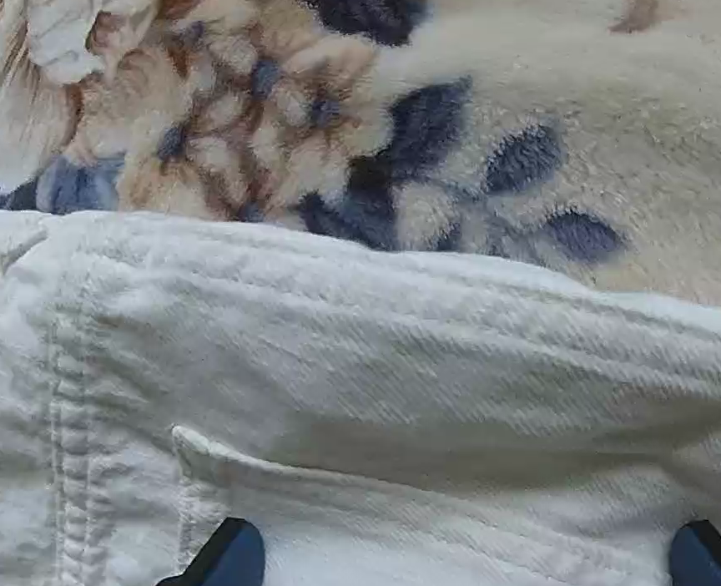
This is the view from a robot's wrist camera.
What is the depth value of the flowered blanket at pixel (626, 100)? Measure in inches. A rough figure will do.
5in
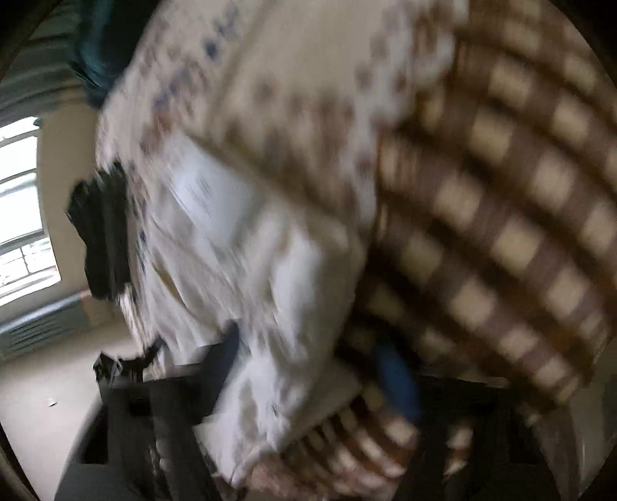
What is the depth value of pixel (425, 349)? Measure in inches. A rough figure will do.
4in
